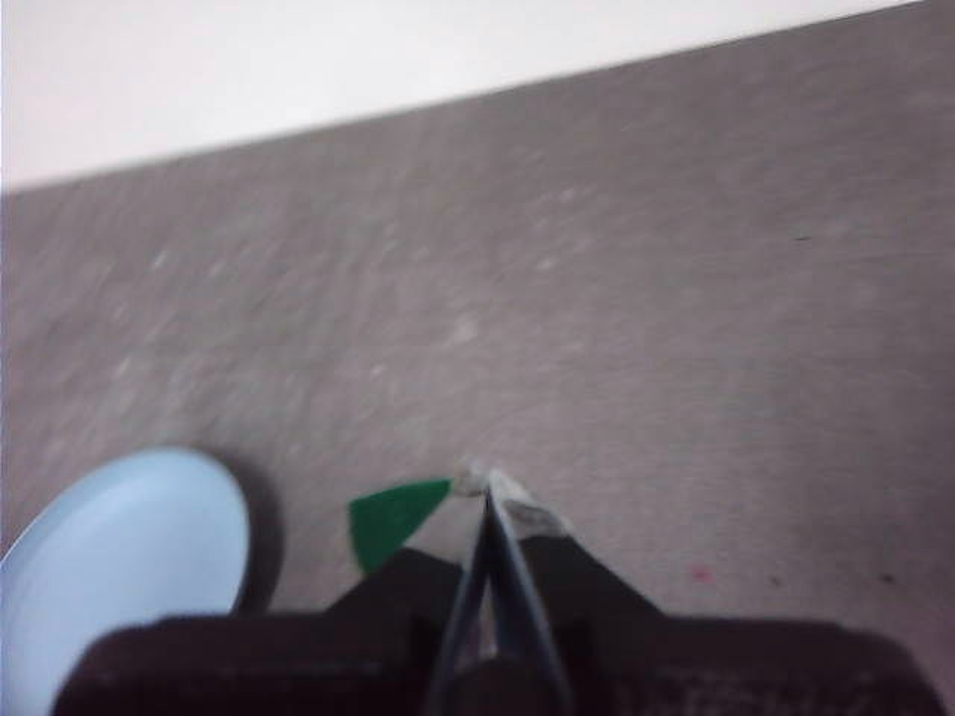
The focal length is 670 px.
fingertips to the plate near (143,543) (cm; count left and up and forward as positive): (23.5, -21.4, 26.9)
